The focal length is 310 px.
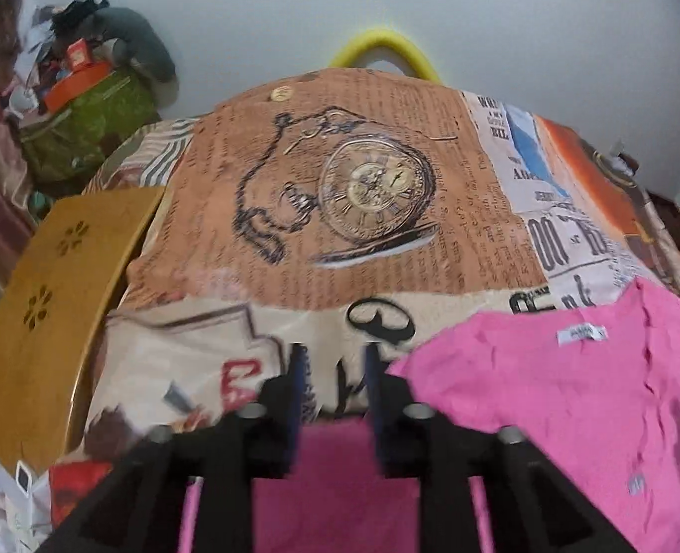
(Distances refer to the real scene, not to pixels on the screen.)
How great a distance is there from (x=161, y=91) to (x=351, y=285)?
1.332 metres

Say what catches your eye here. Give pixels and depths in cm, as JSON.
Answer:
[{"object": "bed", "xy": [359, 195], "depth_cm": 32.1}, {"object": "printed bedsheet", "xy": [334, 234], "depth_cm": 31.5}]

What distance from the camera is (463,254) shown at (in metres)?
0.263

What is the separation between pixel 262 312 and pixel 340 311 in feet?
0.239

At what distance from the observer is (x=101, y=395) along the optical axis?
202 mm

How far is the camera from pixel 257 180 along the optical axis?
336 mm

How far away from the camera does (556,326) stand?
185mm

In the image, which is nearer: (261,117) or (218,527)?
(218,527)

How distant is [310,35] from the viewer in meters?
0.835

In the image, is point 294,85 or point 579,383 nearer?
point 579,383

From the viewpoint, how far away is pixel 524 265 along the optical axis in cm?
24.3

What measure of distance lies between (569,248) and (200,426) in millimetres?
369

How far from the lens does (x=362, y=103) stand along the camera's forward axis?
0.353 meters

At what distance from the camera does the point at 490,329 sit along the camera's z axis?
0.627 feet

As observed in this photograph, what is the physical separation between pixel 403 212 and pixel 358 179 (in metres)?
0.066

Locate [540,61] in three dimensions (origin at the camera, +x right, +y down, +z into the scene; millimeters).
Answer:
(780, -830, 759)

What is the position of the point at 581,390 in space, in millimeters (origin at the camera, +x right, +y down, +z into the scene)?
(162, 76, 146)
